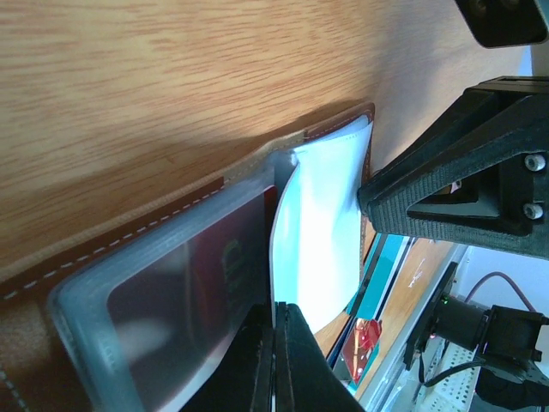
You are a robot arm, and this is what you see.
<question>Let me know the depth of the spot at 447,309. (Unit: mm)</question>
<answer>Close to 492 mm.</answer>
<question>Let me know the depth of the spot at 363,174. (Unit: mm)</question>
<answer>Close to 161 mm.</answer>
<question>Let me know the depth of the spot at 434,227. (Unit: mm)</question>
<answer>Close to 145 mm.</answer>
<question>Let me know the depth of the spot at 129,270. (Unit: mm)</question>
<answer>Close to 76 mm.</answer>
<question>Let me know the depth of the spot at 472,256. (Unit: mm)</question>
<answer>Close to 776 mm.</answer>
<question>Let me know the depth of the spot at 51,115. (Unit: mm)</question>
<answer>Close to 60 mm.</answer>
